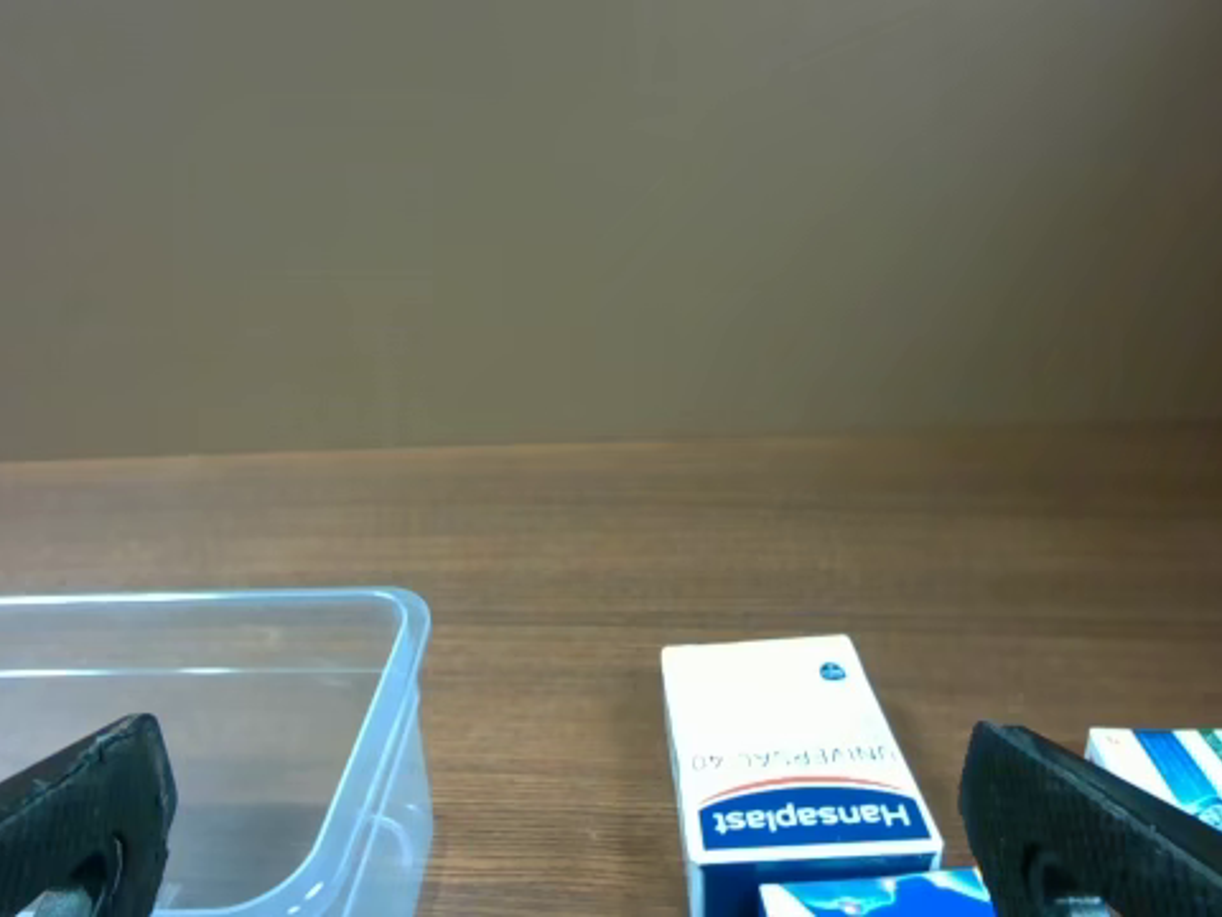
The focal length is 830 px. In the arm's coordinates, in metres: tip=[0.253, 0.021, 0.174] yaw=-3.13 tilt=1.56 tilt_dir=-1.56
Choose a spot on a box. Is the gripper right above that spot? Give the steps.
Box: pixel (795, 790)
Going straight down, the gripper lands: below the picture
Error right in the picture ≈ 0.060 m
Error up in the picture ≈ 0.133 m
Picture right, in the arm's axes = (cos(yaw), sin(yaw)) = (cos(-3.13), sin(-3.13)) = (-1.000, -0.012)
Picture up, in the arm's axes = (-sin(yaw), cos(yaw)) = (0.012, -1.000)
Move = error right * picture right + error up * picture up = 0.060 * (-1.000, -0.012) + 0.133 * (0.012, -1.000) = (-0.058, -0.134) m
New position = tip + move = (0.253, 0.021) + (-0.058, -0.134) = (0.195, -0.113) m
Length of the move = sqrt((-0.058)^2 + (-0.134)^2) = 0.146 m
Lined up (within 0.02 m)? 0.146 >= 0.02, so no
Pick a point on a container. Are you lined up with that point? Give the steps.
Container: pixel (271, 673)
Going straight down, the gripper lands: below the picture
Error right in the picture ≈ -0.127 m
Error up in the picture ≈ 0.168 m
Picture right, in the arm's axes = (cos(yaw), sin(yaw)) = (cos(-3.13), sin(-3.13)) = (-1.000, -0.012)
Picture up, in the arm's axes = (-sin(yaw), cos(yaw)) = (0.012, -1.000)
Move = error right * picture right + error up * picture up = -0.127 * (-1.000, -0.012) + 0.168 * (0.012, -1.000) = (0.129, -0.166) m
New position = tip + move = (0.253, 0.021) + (0.129, -0.166) = (0.382, -0.145) m
Length of the move = sqrt(0.129^2 + (-0.166)^2) = 0.210 m
Lined up (within 0.02 m)? 0.210 >= 0.02, so no
